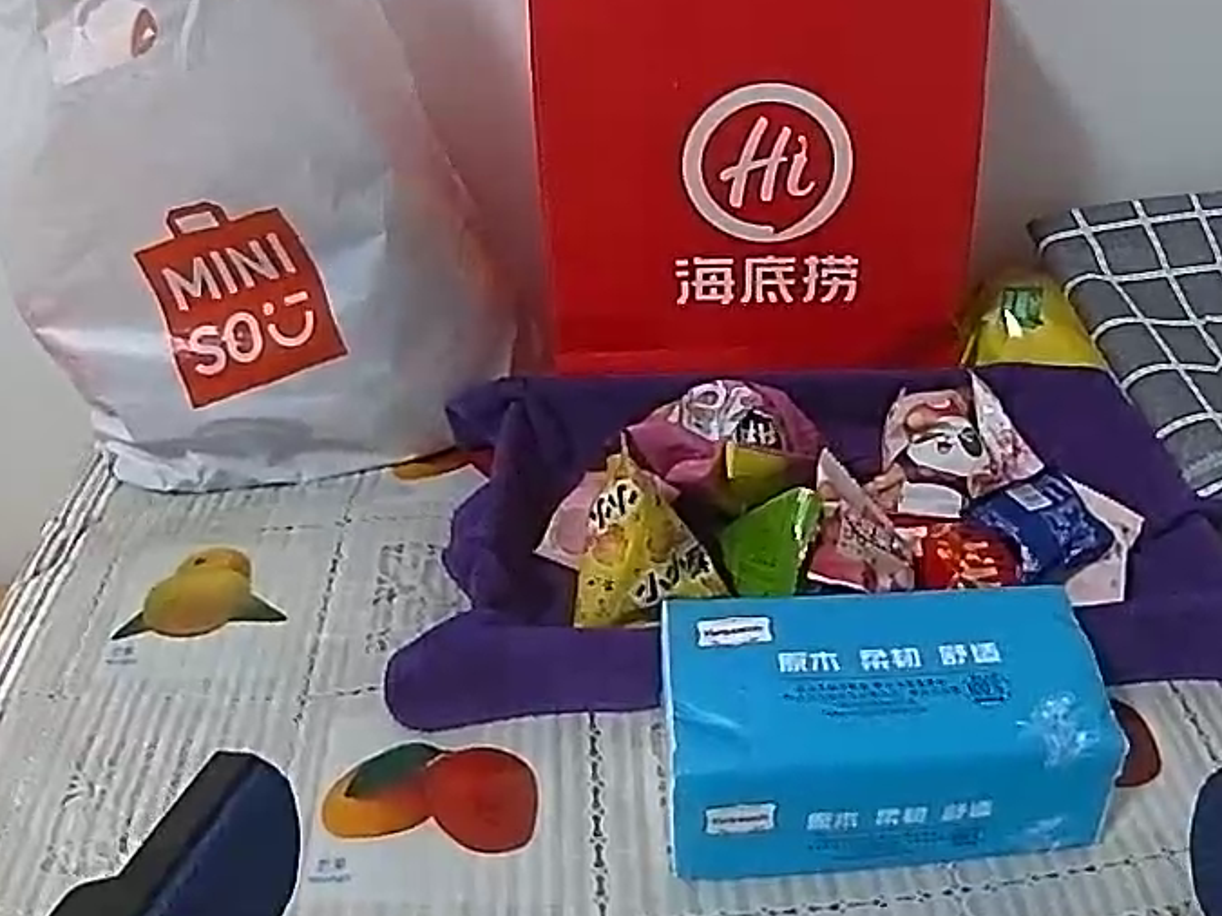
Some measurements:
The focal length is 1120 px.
**For the part of the white Miniso plastic bag near (223, 210) to be kept by the crop, which half of the frame should be trimmed off, left or right?
(a) right
(b) left**
(a)

**If the blue tissue pack must end up exactly halfway across the photo, which way does it travel, left or right?
(a) right
(b) left**
(b)

**From which side should air be blown at the blue tissue pack to move it away from the photo's middle, right or left?
(a) right
(b) left**
(b)

